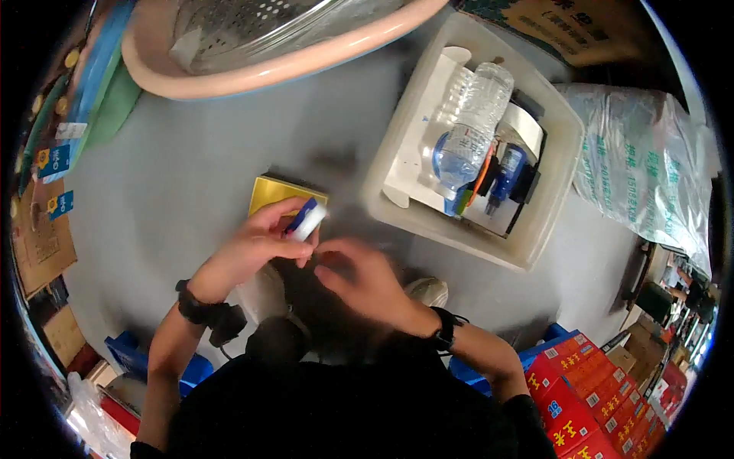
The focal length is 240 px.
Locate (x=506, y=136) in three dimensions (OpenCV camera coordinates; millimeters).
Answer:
(249, -171, 351)

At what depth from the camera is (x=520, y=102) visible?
29.1cm

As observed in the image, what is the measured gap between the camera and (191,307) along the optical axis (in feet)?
0.701

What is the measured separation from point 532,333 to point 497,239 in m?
0.643

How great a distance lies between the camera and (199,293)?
214mm

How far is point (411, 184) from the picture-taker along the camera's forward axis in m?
0.340

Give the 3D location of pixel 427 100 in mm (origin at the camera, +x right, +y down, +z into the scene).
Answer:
(86, -193, 305)

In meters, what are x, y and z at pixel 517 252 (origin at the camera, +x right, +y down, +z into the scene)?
(0.252, 0.038, 0.343)

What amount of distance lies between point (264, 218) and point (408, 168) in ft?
0.689

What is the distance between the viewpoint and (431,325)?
26.7cm

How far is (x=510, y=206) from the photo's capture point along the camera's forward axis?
425 millimetres

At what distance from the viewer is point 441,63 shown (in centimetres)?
28.8

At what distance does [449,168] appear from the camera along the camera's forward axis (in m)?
0.303

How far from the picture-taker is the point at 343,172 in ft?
1.415
